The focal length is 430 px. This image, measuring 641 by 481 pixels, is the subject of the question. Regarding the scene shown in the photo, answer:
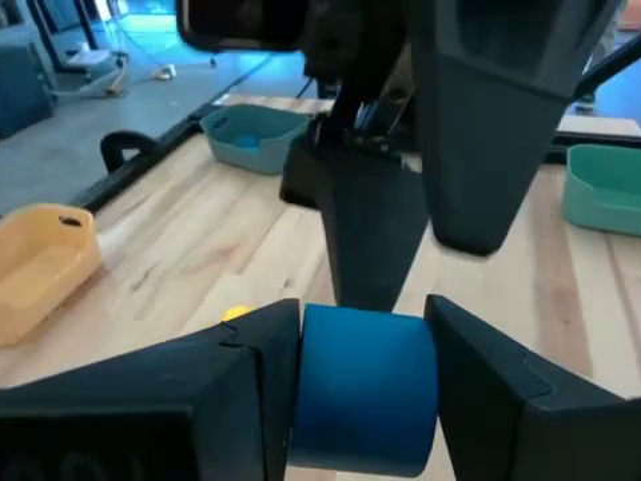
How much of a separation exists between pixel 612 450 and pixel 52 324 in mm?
476

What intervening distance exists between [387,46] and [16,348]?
42.9 cm

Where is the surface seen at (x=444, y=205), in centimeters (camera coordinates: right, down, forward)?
(2.1, -0.6, 7.5)

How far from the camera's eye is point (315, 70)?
152 millimetres

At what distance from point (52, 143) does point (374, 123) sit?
10.773 ft

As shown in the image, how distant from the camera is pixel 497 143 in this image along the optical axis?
0.259 feet

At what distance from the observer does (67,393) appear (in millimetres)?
38

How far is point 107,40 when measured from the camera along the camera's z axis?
4.155 meters

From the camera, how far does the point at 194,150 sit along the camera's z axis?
28.05 inches

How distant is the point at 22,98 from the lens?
301.1 cm

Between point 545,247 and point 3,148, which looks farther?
point 3,148

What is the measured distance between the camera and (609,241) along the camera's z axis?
0.475 meters

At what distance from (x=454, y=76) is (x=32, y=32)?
406.2cm

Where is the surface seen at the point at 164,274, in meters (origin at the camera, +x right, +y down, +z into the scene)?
(-0.169, 0.037, 0.467)

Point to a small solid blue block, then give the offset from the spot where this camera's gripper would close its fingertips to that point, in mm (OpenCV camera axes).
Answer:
(365, 388), offset (-1, 10, -22)

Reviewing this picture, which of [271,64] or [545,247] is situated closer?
[545,247]

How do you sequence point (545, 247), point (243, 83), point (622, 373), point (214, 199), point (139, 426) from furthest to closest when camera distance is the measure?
point (243, 83), point (214, 199), point (545, 247), point (622, 373), point (139, 426)

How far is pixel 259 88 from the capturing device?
340.3 centimetres
